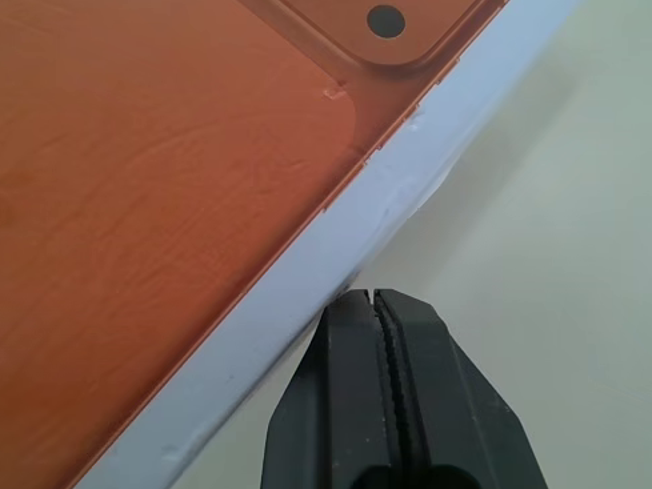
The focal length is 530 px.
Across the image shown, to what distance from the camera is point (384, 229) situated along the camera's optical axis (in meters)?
0.09

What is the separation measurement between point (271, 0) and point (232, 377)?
7.0 cm

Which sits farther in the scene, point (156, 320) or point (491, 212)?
point (491, 212)

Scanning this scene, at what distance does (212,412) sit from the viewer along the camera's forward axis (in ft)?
0.26

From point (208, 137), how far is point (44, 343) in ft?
0.14

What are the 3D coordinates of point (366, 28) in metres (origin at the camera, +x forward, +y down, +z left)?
(0.095, -0.038, -0.007)

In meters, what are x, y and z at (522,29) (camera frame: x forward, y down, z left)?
(0.100, -0.040, -0.037)

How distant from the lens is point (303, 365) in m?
0.07

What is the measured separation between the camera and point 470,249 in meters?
0.14

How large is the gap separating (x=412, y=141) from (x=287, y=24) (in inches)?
1.37

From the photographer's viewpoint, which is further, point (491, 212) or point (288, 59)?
point (491, 212)

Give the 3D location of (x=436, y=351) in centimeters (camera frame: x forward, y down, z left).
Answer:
(7.1, 1.5, -1.5)

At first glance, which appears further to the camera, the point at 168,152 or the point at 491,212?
the point at 491,212

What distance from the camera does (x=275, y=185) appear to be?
8.5 centimetres

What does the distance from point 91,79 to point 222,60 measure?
2.3 centimetres

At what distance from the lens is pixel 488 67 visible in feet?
0.32

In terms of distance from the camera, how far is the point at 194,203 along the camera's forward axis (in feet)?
0.28

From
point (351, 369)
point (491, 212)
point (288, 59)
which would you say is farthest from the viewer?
point (491, 212)

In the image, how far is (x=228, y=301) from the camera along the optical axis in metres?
0.08

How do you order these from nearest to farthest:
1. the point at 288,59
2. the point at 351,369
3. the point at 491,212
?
the point at 351,369 → the point at 288,59 → the point at 491,212

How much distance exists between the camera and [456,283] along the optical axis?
0.437 ft

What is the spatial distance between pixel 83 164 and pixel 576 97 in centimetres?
13.2
